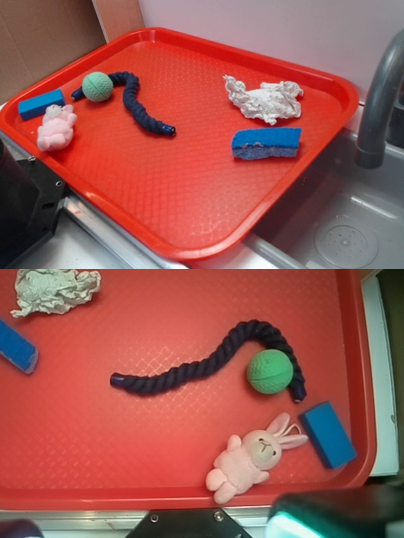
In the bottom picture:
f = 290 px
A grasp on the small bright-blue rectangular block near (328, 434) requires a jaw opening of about 1.4in.
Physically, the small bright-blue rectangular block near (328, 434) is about 2.5in in length.
